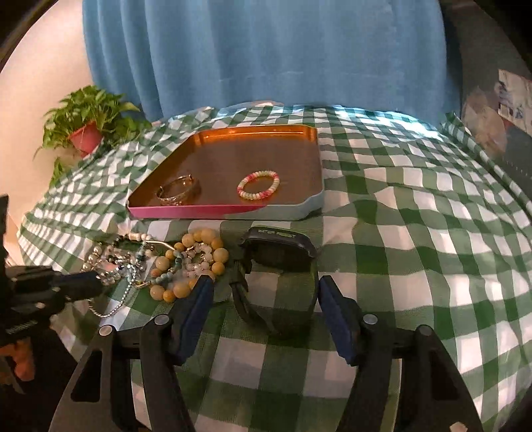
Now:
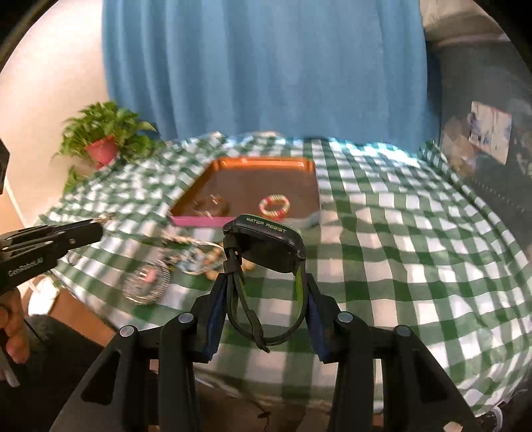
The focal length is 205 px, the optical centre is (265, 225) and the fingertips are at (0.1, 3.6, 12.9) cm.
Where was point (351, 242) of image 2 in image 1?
[370, 240]
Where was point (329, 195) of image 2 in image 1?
[336, 168]
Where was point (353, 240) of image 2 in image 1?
[373, 236]
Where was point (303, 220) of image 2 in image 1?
[298, 205]
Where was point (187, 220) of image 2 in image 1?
[146, 211]
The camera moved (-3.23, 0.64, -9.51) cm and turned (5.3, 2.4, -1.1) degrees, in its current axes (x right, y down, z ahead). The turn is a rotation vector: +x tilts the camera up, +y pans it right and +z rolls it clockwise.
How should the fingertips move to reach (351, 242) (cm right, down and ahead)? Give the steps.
Same point in image 1: (370, 240)
Lens distortion: small
Corrected for the turn = (370, 240) rotated by (-5.3, -2.4, 1.1) degrees = (360, 261)
Parallax in y = 261 - 242 = 19 px
Pixels from centre = 261 - 225 = 36 px
Depth = (focal length · move down - pixels from centre · move ahead) / parallax = (205 · 0.64 - 36 · (-9.51)) / 19 = (131.2 - (-342.36)) / 19 = 473.56 / 19 = 24.9 cm
Right of the camera ≈ 11.2 cm
Down from the camera ≈ 2.1 cm
Offset = (right, down, depth) - fingertips = (11.2, 2.1, 24.9) - (0.1, 3.6, 12.9) = (11.1, -1.5, 12.0) cm
Is that point where the fingertips would close? no
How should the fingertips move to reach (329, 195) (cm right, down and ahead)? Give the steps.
Same point in image 1: (336, 168)
Lens distortion: small
Corrected for the turn = (336, 168) rotated by (-5.3, -2.4, 1.1) degrees = (326, 190)
Parallax in y = 190 - 195 = -5 px, too small to triangulate
Estimated depth ≈ 35.5 cm
Right of the camera ≈ 11.7 cm
Down from the camera ≈ -5.5 cm
Offset = (right, down, depth) - fingertips = (11.7, -5.5, 35.5) - (0.1, 3.6, 12.9) = (11.6, -9.1, 22.6) cm
Is that point where the fingertips would close? no
